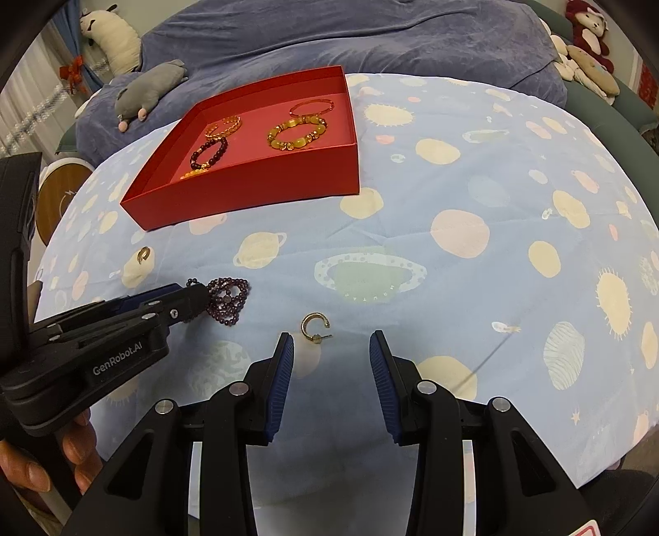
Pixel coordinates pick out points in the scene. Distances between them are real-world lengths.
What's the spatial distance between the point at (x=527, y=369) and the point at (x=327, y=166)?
0.197m
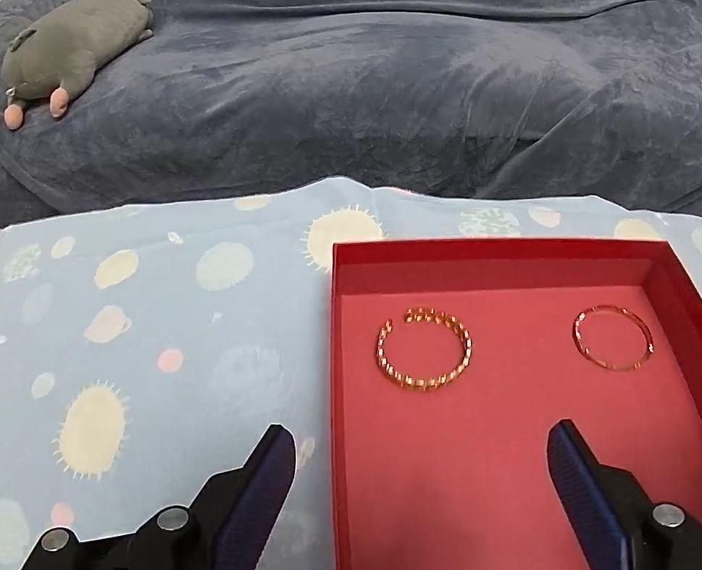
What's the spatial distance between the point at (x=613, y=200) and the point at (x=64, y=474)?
0.956m
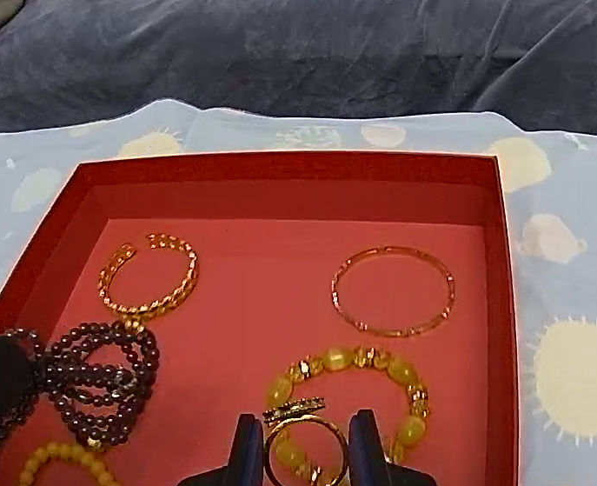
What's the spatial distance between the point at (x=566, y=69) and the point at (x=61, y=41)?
0.797m
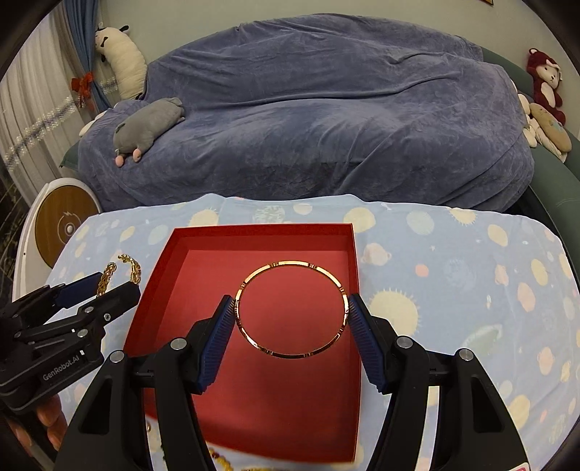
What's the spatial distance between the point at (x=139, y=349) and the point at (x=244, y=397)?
0.136m
